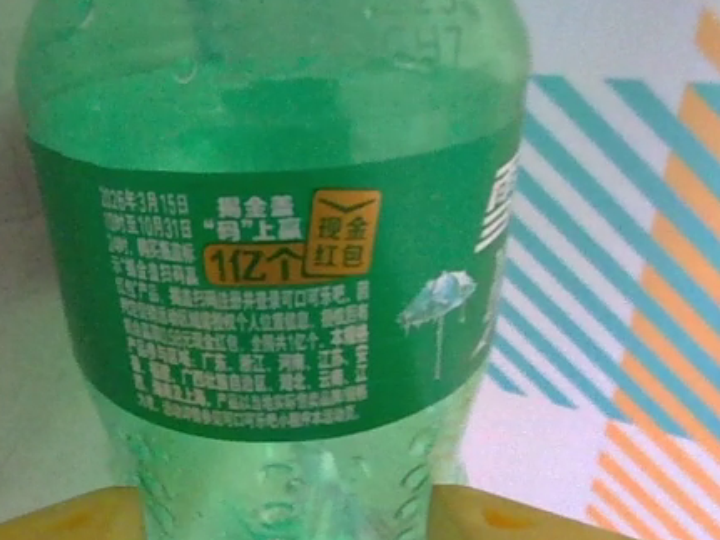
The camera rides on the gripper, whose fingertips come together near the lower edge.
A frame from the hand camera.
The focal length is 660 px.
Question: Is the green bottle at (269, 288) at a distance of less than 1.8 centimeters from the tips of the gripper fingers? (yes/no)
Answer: no

